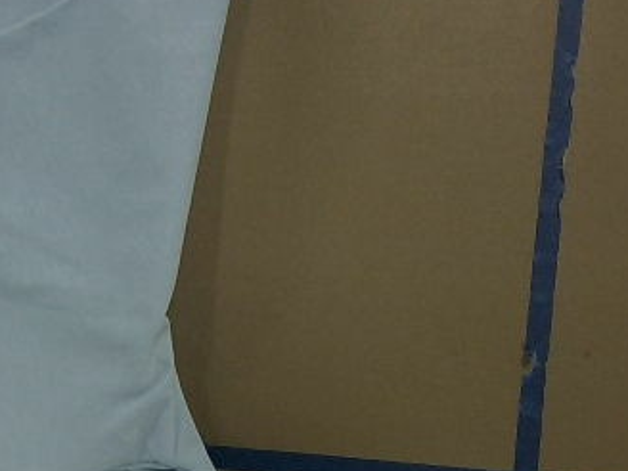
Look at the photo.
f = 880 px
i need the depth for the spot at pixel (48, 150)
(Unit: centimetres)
36.5 centimetres from the camera.
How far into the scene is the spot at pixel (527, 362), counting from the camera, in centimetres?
That's 37.1 centimetres.
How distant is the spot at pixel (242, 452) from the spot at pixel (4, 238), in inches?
About 5.2 inches apart.
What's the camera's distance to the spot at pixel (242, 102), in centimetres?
It's about 37.1 centimetres away.
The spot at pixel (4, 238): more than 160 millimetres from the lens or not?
yes
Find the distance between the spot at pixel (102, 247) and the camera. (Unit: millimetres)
Around 363 millimetres.
